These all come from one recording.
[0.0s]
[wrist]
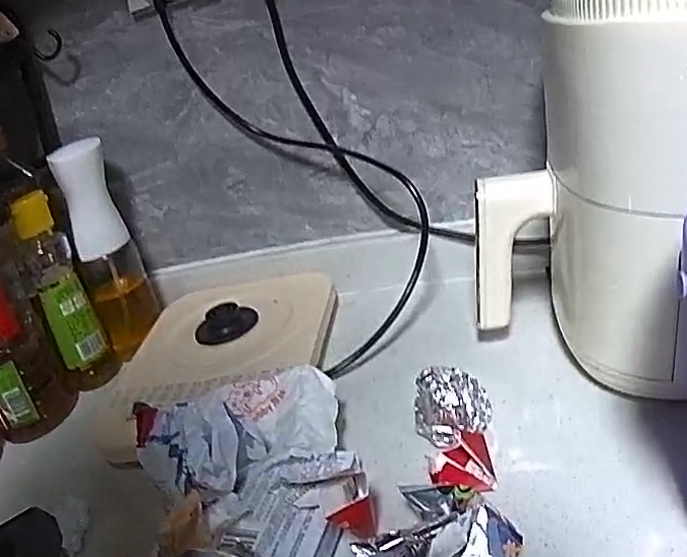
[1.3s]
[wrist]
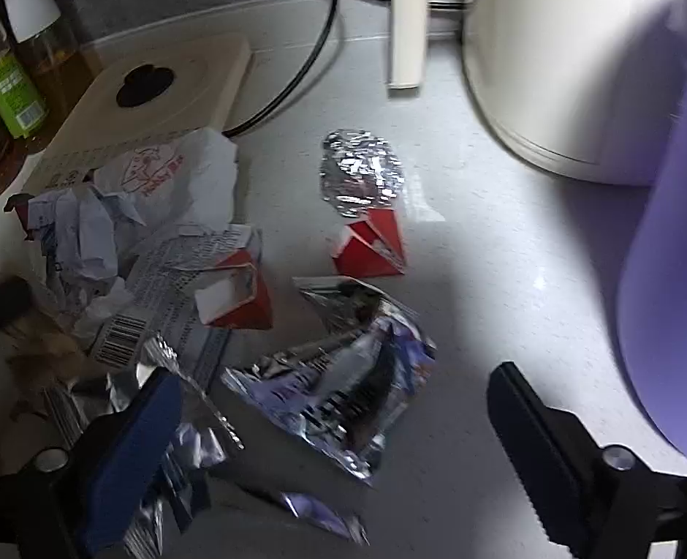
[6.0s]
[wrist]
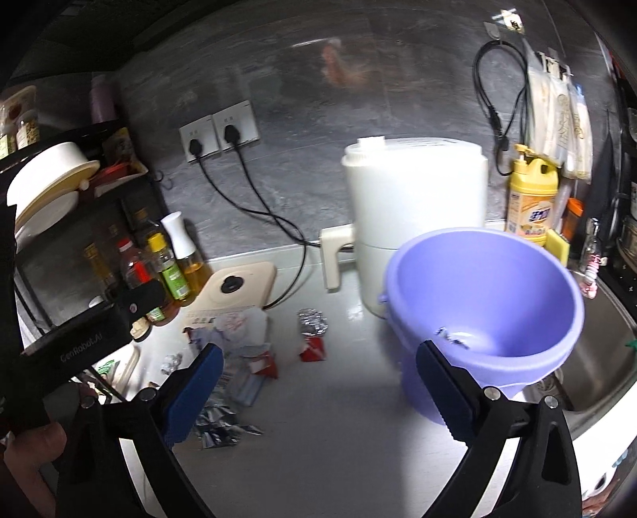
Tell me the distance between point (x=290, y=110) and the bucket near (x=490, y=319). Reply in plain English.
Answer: Close to 0.490 meters.
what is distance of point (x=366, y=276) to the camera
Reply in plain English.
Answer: It's about 0.365 meters away.
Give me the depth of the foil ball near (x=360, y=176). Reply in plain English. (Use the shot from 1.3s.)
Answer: Maybe 0.243 meters.
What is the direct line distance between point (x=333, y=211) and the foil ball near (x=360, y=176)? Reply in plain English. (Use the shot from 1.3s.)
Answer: My estimate is 0.035 meters.
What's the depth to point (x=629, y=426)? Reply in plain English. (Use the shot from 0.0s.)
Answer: Around 0.356 meters.
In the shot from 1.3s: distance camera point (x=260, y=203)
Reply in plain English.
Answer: 0.282 meters or so.
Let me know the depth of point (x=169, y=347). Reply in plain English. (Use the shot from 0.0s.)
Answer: It's about 0.529 meters away.
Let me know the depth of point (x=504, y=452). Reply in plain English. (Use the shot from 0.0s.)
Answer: Depth: 0.365 meters.
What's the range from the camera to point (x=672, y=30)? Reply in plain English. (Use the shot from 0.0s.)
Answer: 0.264 meters from the camera.
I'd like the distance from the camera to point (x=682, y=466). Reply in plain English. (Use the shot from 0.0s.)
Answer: That's 0.315 meters.
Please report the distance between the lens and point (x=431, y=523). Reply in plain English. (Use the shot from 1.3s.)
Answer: 0.167 meters or so.
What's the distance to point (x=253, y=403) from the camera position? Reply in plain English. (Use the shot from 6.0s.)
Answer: About 0.300 meters.
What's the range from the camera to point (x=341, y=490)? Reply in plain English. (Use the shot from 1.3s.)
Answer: About 0.181 meters.
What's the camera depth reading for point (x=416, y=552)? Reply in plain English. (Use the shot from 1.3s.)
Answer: Depth: 0.161 meters.
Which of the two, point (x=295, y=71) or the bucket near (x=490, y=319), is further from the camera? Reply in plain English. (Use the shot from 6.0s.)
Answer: It would be point (x=295, y=71).
